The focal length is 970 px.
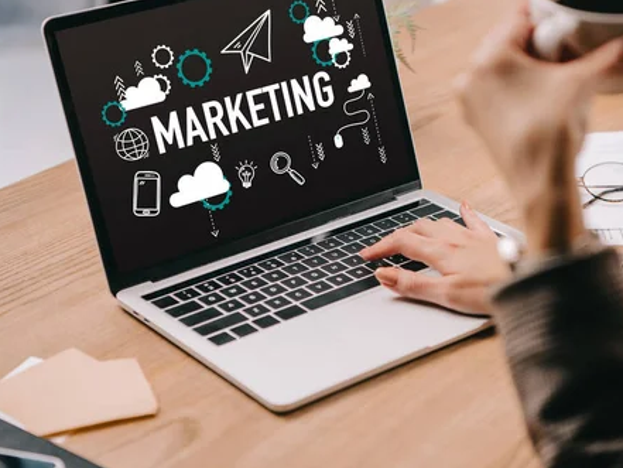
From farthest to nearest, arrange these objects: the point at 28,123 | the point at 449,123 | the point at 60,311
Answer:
1. the point at 28,123
2. the point at 449,123
3. the point at 60,311

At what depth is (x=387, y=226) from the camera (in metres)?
1.07

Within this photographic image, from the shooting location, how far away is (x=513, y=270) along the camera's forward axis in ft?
2.58

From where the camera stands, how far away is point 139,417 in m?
0.82

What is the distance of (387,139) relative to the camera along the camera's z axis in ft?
3.68

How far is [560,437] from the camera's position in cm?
61

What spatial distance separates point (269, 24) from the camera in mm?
1058

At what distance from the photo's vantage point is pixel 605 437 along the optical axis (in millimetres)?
611

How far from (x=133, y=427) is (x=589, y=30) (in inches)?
18.8

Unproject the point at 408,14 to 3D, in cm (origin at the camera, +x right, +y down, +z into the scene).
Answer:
(14, -31, 135)

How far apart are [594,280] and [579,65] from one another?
16cm

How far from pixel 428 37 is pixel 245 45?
70 cm

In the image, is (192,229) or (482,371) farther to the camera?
(192,229)

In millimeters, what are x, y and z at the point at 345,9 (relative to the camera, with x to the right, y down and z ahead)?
(39, -256, 1101)

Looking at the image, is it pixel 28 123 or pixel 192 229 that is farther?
pixel 28 123

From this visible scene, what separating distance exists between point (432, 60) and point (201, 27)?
2.10 ft

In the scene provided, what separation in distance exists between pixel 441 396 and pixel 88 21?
502 mm

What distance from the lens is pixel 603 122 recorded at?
53.0 inches

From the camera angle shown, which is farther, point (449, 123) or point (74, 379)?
point (449, 123)

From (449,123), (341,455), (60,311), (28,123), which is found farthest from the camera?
(28,123)

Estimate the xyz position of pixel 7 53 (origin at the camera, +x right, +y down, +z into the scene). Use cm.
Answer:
(-113, -67, 363)

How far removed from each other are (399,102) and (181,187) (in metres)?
0.29

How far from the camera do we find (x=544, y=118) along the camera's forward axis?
2.12ft
